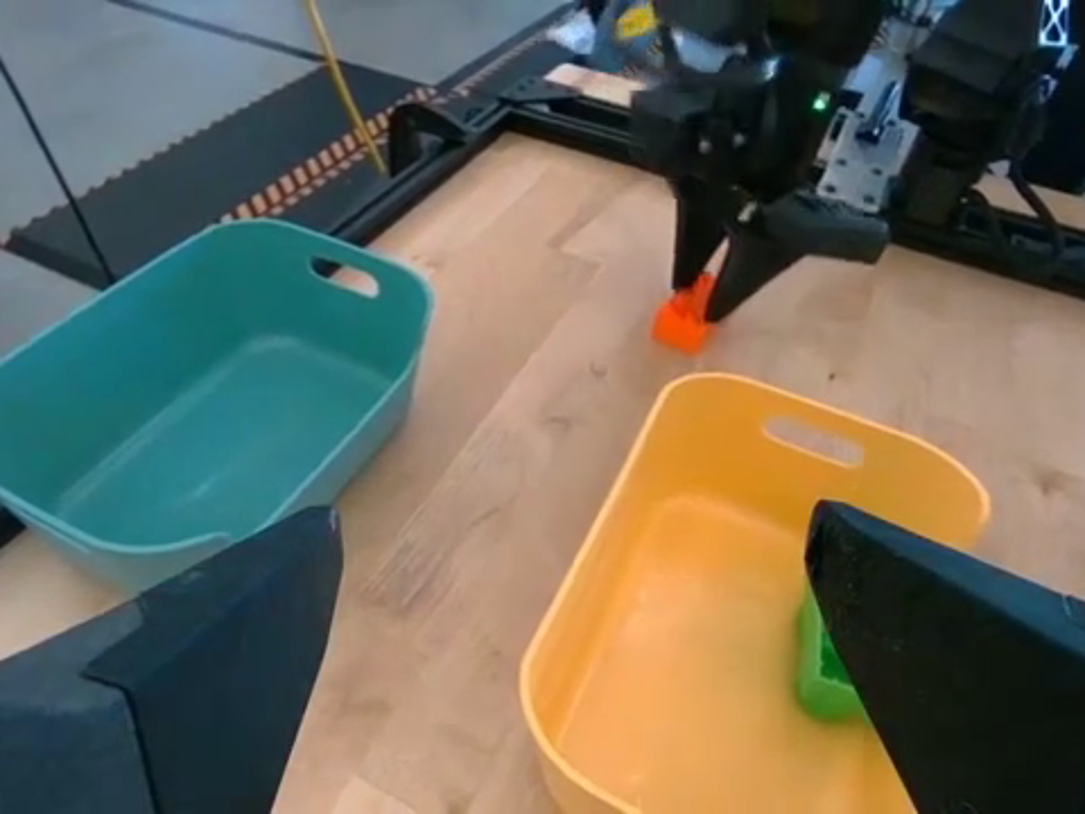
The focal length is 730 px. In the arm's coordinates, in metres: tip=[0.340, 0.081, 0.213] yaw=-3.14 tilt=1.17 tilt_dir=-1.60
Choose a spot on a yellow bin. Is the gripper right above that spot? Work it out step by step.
Yellow bin: at (674, 733)
Spot straight below the gripper: below the image
Offset right in the image: about 0.075 m
Offset up in the image: about 0.064 m
Image right, in the arm's axes = (cos(yaw), sin(yaw)) = (cos(-3.14), sin(-3.14)) = (-1.000, -0.002)
Image up, in the arm's axes = (-sin(yaw), cos(yaw)) = (0.002, -1.000)
Move = offset right * image right + offset up * image up = 0.075 * (-1.000, -0.002) + 0.064 * (0.002, -1.000) = (-0.075, -0.064) m
New position = tip + move = (0.340, 0.081) + (-0.075, -0.064) = (0.265, 0.017) m
Distance to move = sqrt((-0.075)^2 + (-0.064)^2) = 0.099 m
Lined up (within 0.02 m)? 0.099 >= 0.02, so no
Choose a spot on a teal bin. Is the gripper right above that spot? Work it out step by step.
Teal bin: at (188, 417)
Spot straight below the gripper: below the image
Offset right in the image: about -0.175 m
Offset up in the image: about 0.228 m
Image right, in the arm's axes = (cos(yaw), sin(yaw)) = (cos(-3.14), sin(-3.14)) = (-1.000, -0.002)
Image up, in the arm's axes = (-sin(yaw), cos(yaw)) = (0.002, -1.000)
Move = offset right * image right + offset up * image up = -0.175 * (-1.000, -0.002) + 0.228 * (0.002, -1.000) = (0.175, -0.228) m
New position = tip + move = (0.340, 0.081) + (0.175, -0.228) = (0.515, -0.147) m
Distance to move = sqrt(0.175^2 + (-0.228)^2) = 0.287 m
Lined up (within 0.02 m)? 0.287 >= 0.02, so no
